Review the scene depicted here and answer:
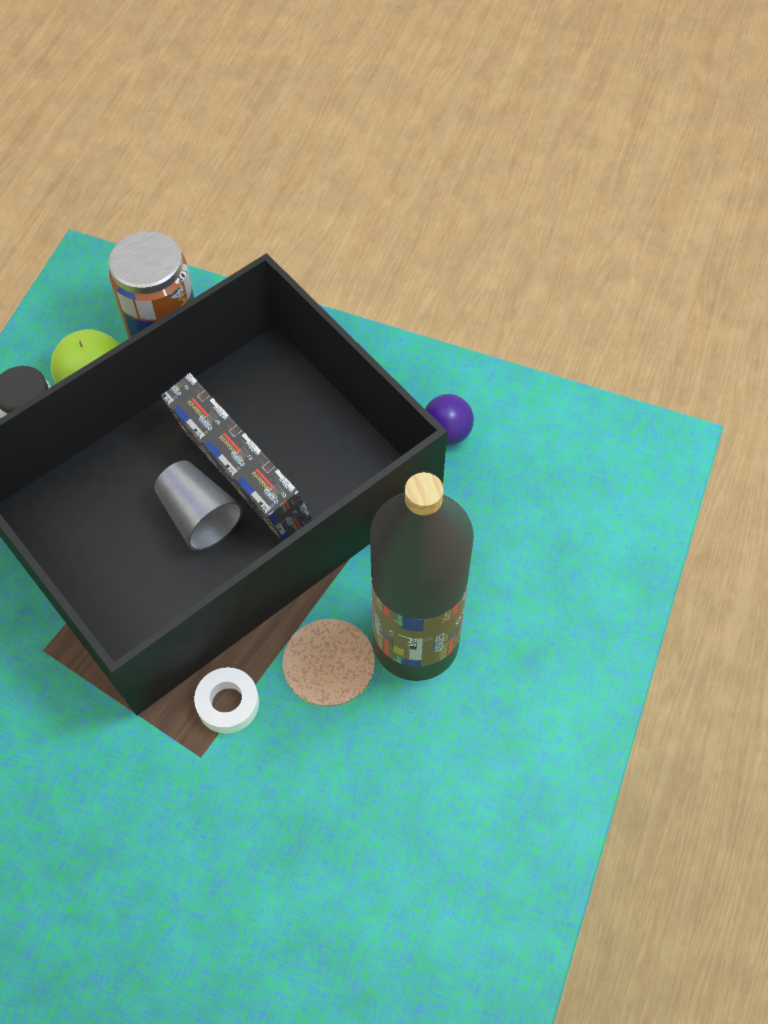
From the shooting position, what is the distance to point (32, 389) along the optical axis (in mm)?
1240

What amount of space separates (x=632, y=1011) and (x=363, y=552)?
1022 mm

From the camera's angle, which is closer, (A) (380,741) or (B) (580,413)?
(A) (380,741)

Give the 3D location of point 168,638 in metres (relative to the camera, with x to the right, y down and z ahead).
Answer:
(-0.199, 0.117, 1.095)

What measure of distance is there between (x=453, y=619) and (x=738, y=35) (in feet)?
7.69

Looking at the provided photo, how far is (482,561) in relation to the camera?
125.2 centimetres

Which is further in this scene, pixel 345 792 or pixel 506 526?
pixel 506 526

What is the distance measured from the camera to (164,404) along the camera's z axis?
1344 mm

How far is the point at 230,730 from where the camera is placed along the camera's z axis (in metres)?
1.16

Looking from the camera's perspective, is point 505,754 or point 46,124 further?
point 46,124

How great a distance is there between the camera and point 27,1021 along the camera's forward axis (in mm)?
1039

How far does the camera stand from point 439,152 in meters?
2.71

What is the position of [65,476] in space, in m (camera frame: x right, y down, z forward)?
(-0.349, -0.039, 1.299)

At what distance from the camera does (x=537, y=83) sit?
2816 mm

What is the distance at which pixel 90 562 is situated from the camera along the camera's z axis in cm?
124.9

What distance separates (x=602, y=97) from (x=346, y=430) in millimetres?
1800

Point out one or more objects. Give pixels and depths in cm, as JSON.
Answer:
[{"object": "ball", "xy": [452, 416], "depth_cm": 127.5}, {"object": "jar", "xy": [148, 279], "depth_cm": 124.2}]

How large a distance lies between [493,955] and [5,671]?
0.55 meters
